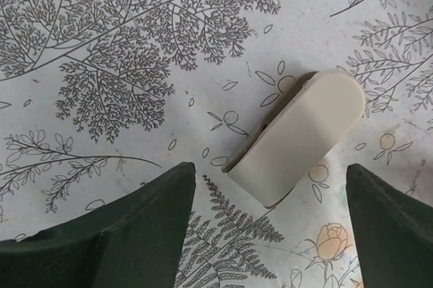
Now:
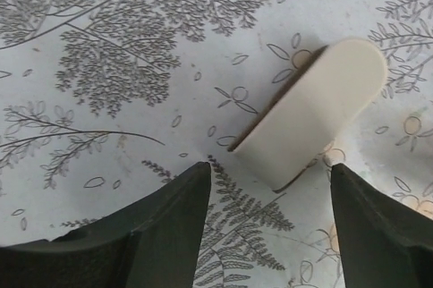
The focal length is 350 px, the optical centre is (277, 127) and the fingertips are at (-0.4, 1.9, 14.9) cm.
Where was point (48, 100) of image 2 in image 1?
[48, 128]
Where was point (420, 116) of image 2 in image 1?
[394, 133]
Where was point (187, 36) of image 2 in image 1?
[180, 65]
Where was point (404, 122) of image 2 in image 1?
[380, 139]
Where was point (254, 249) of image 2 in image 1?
[247, 260]
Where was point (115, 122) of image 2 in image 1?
[114, 147]
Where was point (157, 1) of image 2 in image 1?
[151, 33]
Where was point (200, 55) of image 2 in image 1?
[193, 82]
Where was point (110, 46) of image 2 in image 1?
[107, 76]
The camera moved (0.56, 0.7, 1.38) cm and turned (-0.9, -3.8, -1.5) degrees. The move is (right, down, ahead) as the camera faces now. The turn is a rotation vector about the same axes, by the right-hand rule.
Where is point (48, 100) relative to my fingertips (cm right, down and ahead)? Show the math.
Match in image 1: (48, 128)
Lens distortion: small
Without the rotation = (48, 128) rotated by (0.9, 3.8, 1.5) degrees = (80, 117)
Disparity in x = 80 - 48 = 32 px
Pixels from centre = 80 - 277 = -197 px
Depth = (focal length × move right - pixels from centre × move ahead) / disparity = (350 × 0.56 - (-197) × 1.38) / 32 = (196 - (-271.86)) / 32 = 467.86 / 32 = 14.6 cm
Right of the camera = (x - centre x) × depth / focal length = (48 - 277) × 14.6 / 350 = -9.6 cm
Down from the camera = (y - centre y) × depth / focal length = (100 - 127) × 14.6 / 350 = -1.1 cm
From the fingertips = (right, down, depth) - fingertips = (-9.6, -1.1, 14.6) - (-0.4, 1.9, 14.9) = (-9.2, -3.0, -0.3) cm
Would the fingertips close on that exact spot? no
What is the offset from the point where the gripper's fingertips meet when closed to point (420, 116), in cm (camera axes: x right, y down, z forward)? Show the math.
Match in image 1: (394, 133)
Lens distortion: small
Without the rotation = (394, 133) rotated by (0.9, 3.8, 1.5) degrees = (420, 131)
Disparity in y = 131 - 116 = 15 px
Pixels from centre = 131 - 127 = 4 px
Depth = (focal length × move down - pixels from centre × move ahead) / disparity = (350 × 0.7 - 4 × 1.38) / 15 = (245 - 5.52) / 15 = 239.48 / 15 = 16.0 cm
Right of the camera = (x - centre x) × depth / focal length = (420 - 277) × 16.0 / 350 = 6.5 cm
Down from the camera = (y - centre y) × depth / focal length = (116 - 127) × 16.0 / 350 = -0.5 cm
From the fingertips = (right, down, depth) - fingertips = (6.5, -0.5, 16.0) - (-0.4, 1.9, 14.9) = (6.9, -2.4, 1.1) cm
Would the fingertips close on that exact spot? no
